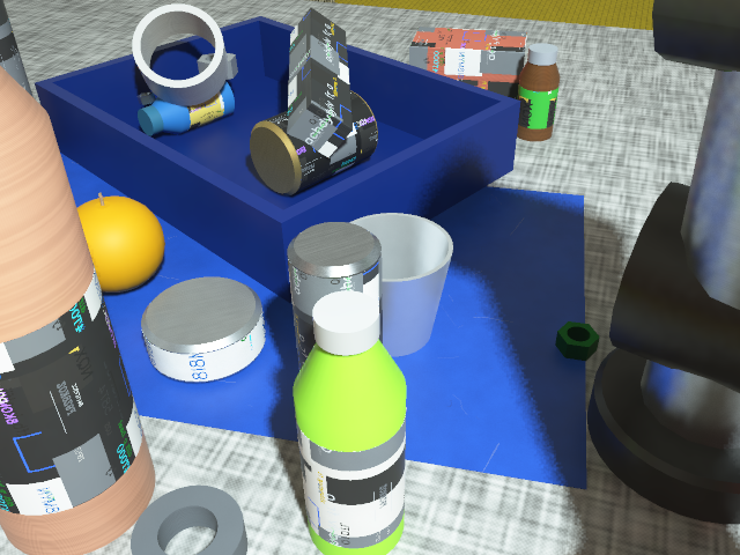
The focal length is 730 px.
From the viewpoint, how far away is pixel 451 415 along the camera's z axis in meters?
0.484

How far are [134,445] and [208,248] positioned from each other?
0.264 m

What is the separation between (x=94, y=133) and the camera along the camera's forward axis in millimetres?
713

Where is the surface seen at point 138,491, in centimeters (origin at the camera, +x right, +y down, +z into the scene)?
(-13.2, 12.2, 41.9)

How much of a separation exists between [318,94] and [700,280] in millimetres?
403

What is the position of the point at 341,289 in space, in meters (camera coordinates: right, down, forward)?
(-0.015, 0.007, 0.396)

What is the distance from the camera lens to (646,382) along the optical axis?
0.440m

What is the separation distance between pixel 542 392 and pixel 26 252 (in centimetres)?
33.7

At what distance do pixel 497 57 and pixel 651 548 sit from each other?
563 millimetres

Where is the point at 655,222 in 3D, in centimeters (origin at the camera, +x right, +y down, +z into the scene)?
(14.8, -2.8, 37.9)

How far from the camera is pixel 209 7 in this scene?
1.222m

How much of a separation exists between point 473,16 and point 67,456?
98.9 cm

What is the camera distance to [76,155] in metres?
0.772

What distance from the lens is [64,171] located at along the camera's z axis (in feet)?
1.066

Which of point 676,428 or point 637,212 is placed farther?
point 637,212

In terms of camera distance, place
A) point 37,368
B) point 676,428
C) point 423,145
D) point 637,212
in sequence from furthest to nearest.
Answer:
point 637,212, point 423,145, point 676,428, point 37,368

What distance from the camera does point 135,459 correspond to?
1.349 feet

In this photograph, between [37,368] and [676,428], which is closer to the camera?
[37,368]

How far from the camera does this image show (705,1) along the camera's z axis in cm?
25.1

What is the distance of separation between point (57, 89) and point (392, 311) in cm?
47.3

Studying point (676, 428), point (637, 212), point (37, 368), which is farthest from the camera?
point (637, 212)

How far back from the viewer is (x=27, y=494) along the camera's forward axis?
37.1 cm
